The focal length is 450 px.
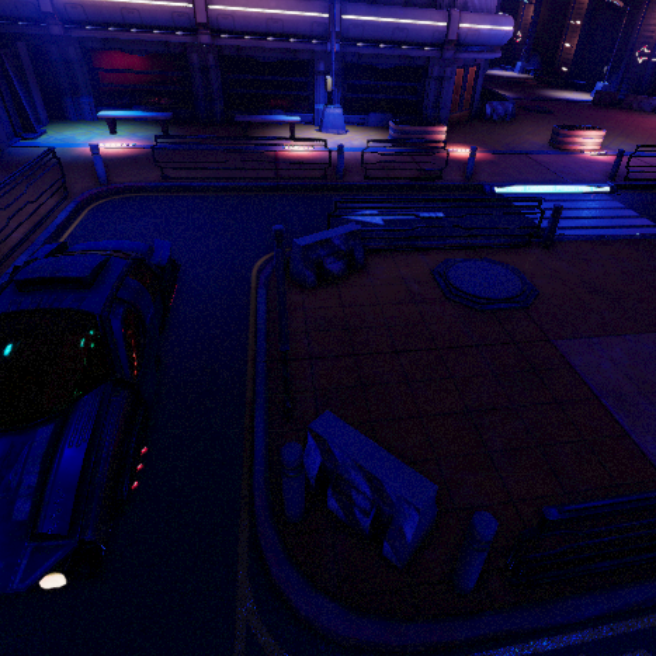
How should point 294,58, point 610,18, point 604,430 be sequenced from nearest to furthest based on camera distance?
point 604,430 < point 294,58 < point 610,18

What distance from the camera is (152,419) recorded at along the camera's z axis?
21.2 ft

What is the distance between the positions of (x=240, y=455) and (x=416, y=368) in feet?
9.38

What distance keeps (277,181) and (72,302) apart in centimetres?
923

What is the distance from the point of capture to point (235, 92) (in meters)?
19.2

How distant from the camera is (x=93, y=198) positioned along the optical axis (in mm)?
12648

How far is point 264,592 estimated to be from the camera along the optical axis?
4.65 meters

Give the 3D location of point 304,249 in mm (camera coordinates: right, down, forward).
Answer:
(-408, -1490, 8444)

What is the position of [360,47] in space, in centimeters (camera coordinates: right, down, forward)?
(137, -1150, 1777)

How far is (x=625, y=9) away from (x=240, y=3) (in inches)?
1179

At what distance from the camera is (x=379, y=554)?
4711 millimetres

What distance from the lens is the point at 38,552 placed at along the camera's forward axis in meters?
4.11

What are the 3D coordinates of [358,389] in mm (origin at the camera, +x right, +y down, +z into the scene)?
(483, 890, 6605)

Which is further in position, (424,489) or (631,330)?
(631,330)

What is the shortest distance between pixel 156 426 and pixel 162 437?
0.23 metres

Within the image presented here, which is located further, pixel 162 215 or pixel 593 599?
pixel 162 215

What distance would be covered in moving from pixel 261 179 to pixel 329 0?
855 centimetres

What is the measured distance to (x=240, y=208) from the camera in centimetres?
1247

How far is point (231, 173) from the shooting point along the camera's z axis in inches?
561

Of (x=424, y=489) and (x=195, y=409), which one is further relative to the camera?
(x=195, y=409)

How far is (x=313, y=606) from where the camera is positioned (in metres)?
4.35

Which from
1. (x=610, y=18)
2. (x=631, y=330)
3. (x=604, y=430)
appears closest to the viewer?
(x=604, y=430)

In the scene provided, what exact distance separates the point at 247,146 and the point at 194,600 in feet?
50.3
